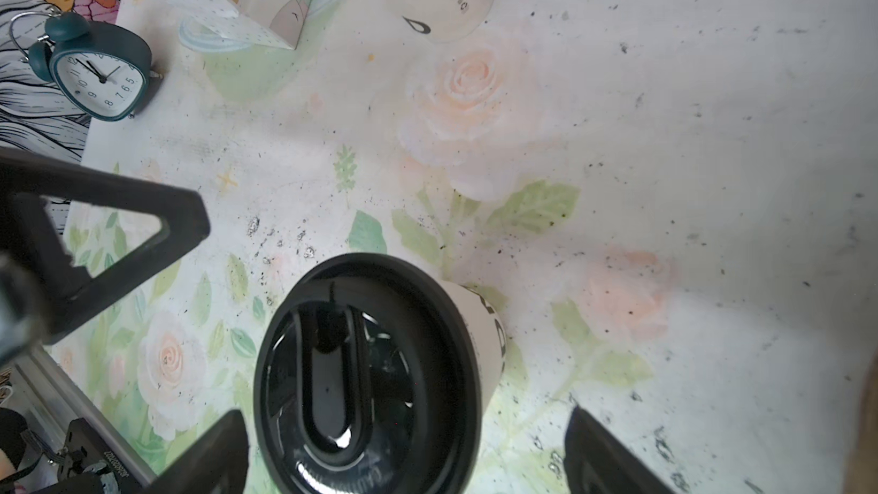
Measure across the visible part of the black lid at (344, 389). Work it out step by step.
True size: about 8.1 cm
Opposite edges: (255, 389), (478, 389)
Size in pixels = 478 - 255 = 223 px
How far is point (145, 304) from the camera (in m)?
0.373
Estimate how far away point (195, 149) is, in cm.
36.2
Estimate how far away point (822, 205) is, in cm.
15.7
